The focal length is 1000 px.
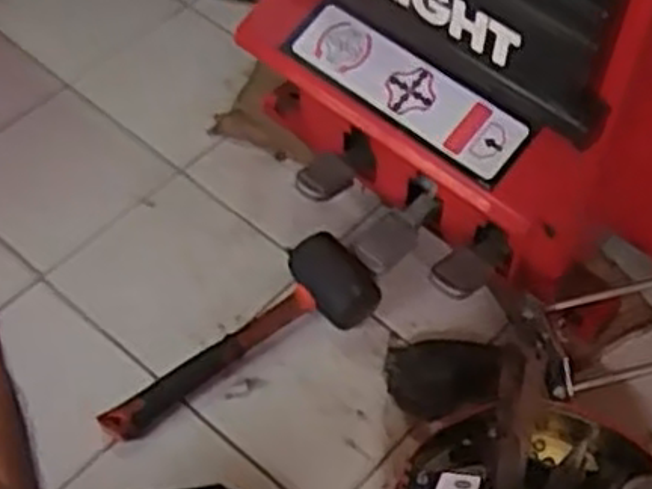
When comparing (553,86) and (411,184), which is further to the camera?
(411,184)

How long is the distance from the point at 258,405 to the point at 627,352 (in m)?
0.375

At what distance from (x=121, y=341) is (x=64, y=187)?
0.221 metres

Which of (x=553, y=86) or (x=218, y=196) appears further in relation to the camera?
(x=218, y=196)

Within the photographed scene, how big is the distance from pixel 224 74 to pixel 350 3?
0.328 metres

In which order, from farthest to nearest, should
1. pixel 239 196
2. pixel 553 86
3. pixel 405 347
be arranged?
pixel 239 196 → pixel 405 347 → pixel 553 86

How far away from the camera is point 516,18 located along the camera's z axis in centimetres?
76.5

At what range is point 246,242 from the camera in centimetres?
107.6

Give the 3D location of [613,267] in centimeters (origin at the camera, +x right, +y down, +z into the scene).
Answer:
(31.0, 2.5, 107.1)

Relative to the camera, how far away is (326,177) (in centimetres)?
101.9

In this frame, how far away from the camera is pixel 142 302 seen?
102.8 centimetres

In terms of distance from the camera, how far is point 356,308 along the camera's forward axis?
972 mm

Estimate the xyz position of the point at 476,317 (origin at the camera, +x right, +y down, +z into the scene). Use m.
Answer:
(0.154, 0.075, 1.019)

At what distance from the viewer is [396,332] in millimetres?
1009

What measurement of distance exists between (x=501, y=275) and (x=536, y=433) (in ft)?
0.535

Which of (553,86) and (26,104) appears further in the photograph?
(26,104)

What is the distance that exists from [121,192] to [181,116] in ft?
0.406

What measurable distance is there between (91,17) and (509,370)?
0.712 m

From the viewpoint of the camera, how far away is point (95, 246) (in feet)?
3.517

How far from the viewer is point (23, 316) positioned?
1.014 m

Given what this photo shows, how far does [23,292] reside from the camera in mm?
1030

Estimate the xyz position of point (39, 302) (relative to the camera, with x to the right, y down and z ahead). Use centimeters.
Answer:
(-29.0, 5.9, 102.3)

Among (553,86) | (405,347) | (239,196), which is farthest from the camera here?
(239,196)
